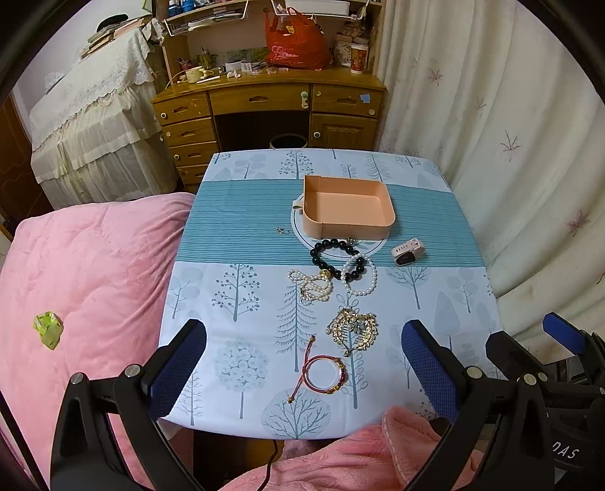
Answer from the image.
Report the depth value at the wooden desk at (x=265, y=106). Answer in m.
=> about 0.94 m
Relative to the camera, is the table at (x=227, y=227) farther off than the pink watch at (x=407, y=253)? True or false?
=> true
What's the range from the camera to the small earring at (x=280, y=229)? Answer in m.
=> about 0.45 m
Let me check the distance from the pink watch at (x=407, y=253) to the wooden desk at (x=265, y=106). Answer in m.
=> about 0.97 m
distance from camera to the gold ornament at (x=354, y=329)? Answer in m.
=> about 0.35 m
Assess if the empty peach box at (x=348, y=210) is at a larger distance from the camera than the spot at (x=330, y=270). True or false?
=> true
